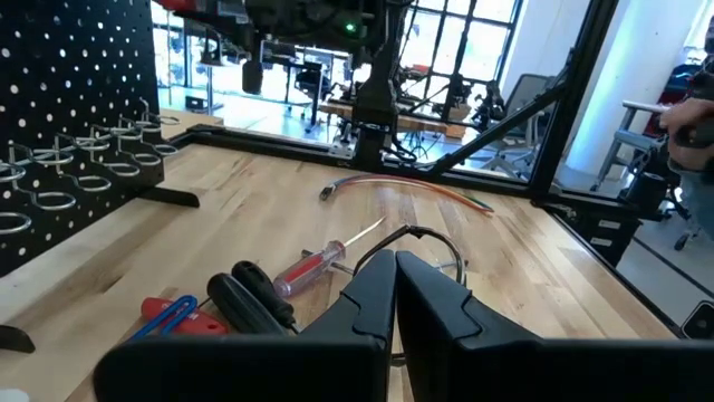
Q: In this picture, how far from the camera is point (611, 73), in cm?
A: about 335.5 centimeters
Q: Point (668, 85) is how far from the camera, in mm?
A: about 3296 millimeters
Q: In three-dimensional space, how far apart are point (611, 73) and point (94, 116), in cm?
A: about 415.9 centimeters
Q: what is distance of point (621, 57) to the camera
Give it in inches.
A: about 129.4 inches
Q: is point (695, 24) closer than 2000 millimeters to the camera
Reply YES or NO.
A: NO
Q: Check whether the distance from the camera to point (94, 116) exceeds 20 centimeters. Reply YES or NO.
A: YES
